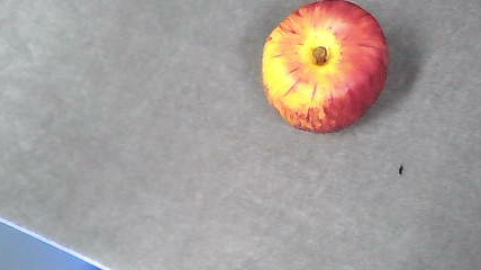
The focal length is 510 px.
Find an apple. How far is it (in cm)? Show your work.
Location: (326, 52)
Edge pixels: (283, 21), (368, 107)
Span in pixels = √((368 − 283)² + (107 − 21)²) = 121 px
Actual span ≈ 6.8 cm
Depth = focal length × actual span ÷ span in pixels = 510 × 6.8 ÷ 121 = 28.7 cm
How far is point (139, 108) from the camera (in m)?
0.377
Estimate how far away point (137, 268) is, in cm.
34.5
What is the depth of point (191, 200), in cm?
34.6
